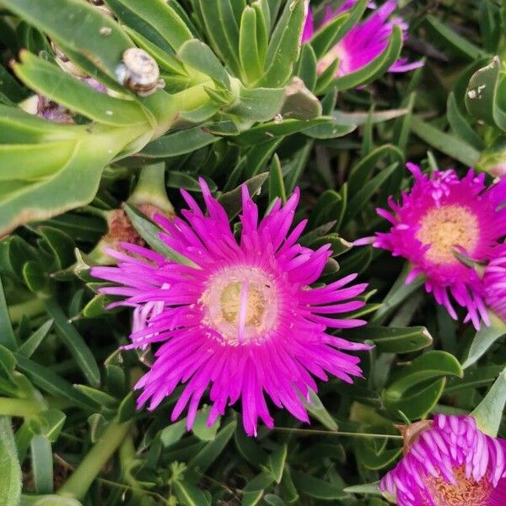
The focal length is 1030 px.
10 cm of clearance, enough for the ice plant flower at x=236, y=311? Yes.
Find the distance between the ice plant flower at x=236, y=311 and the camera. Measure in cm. About 34.8 cm.
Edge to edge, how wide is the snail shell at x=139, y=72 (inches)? About 0.5 in.
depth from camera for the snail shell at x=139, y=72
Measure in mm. About 274 mm.
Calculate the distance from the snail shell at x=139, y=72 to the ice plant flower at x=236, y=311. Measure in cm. About 10.4 cm.
